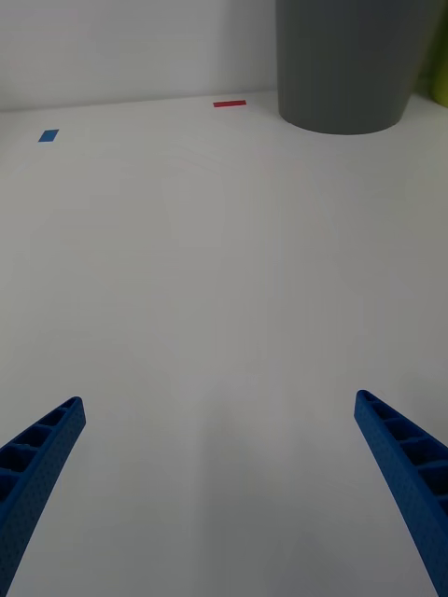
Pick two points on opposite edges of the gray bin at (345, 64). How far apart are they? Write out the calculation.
Actual size ≈ 16.2 cm
Edges: (277, 67), (423, 67)
Apparent size = 423 - 277 = 146 px
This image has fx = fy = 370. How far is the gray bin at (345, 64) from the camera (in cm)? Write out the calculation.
Depth = focal length × actual size / apparent size = 370 × 16.2 / 146 = 41.1 cm
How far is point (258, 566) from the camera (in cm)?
14.7
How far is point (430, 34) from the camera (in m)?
0.374
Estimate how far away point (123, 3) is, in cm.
45.7
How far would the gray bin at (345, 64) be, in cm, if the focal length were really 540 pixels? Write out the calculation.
Depth = focal length × actual size / apparent size = 540 × 16.2 / 146 = 59.9 cm
